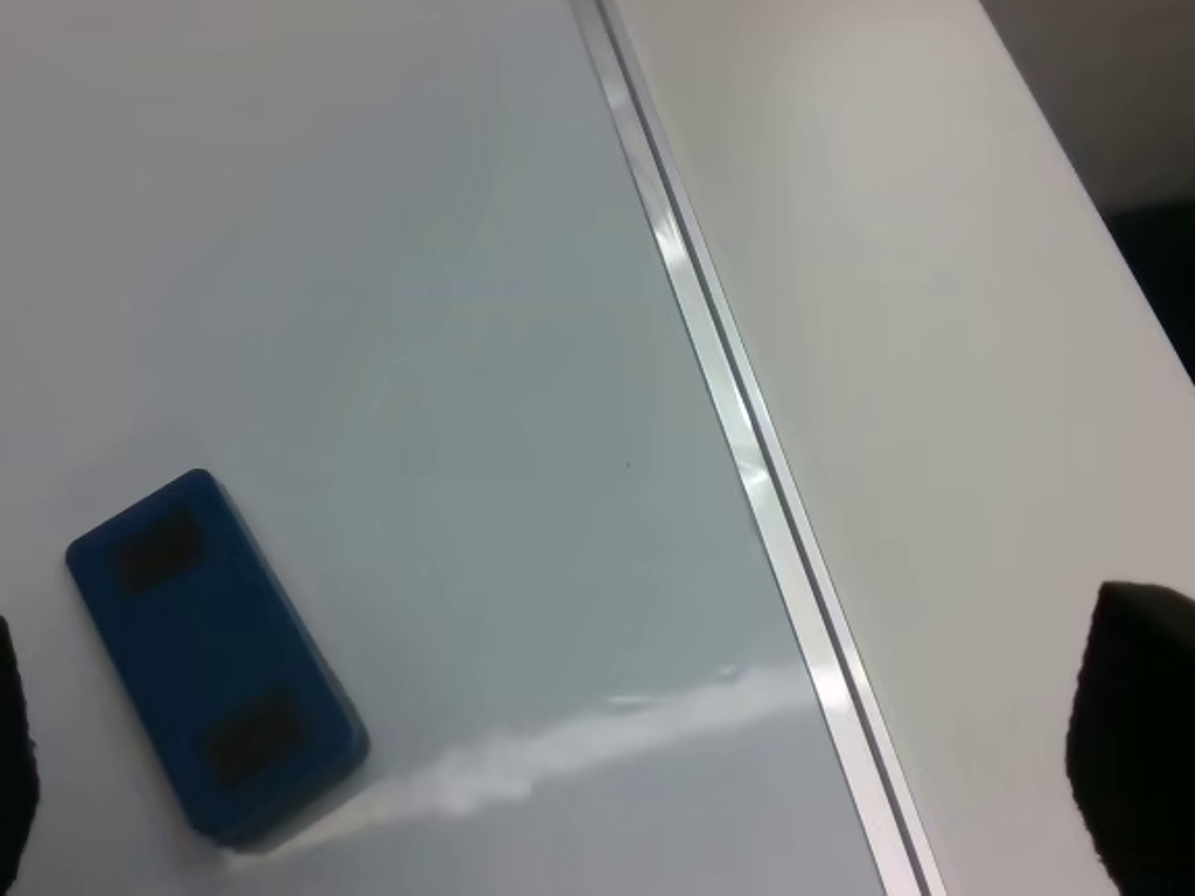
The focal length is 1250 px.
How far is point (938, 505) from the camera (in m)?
0.42
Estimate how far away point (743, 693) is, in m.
0.40
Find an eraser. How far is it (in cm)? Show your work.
Position in the image: (216, 654)
Edge pixels: (122, 513), (304, 820)
Size in the image = √((304 − 122)² + (820 − 513)²) = 357 px
Actual size ≈ 11.7 cm
Depth = focal length × actual size / size in the image = 1250 × 11.7 / 357 = 41.0 cm
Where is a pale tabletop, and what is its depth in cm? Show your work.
Position in the image: (947, 274)
Edge pixels: (775, 425), (1140, 289)
Size in the image = √((1140 − 775)² + (425 − 289)²) = 390 px
Actual size ≈ 13.8 cm
Depth = focal length × actual size / size in the image = 1250 × 13.8 / 390 = 44.2 cm
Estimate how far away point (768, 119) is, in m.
0.50
